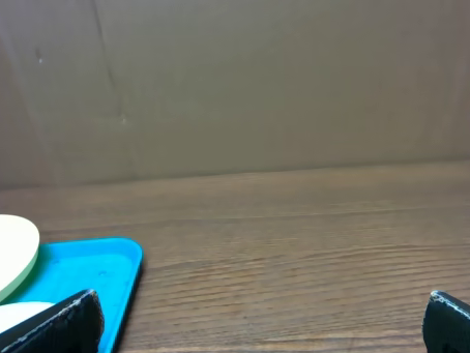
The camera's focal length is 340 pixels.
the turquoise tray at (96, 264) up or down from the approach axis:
Down.
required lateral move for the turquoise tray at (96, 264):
Left.
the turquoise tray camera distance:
40 centimetres.
